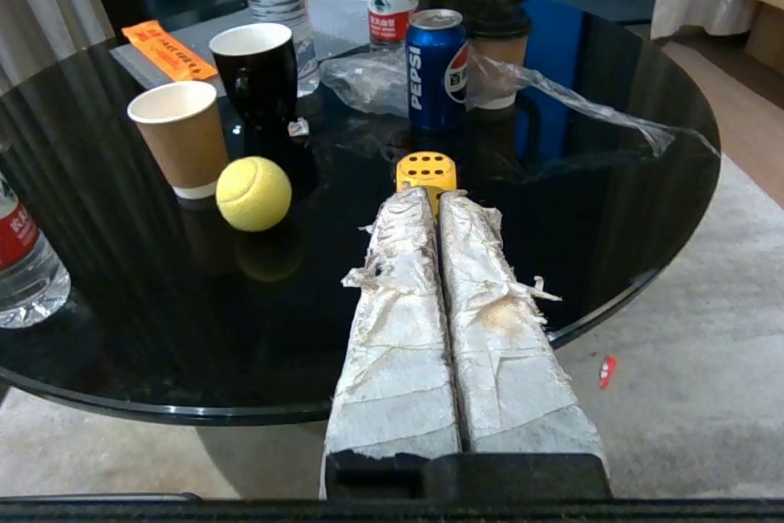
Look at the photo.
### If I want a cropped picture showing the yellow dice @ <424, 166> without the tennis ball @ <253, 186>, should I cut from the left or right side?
left

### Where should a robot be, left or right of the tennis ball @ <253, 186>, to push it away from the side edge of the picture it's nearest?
left

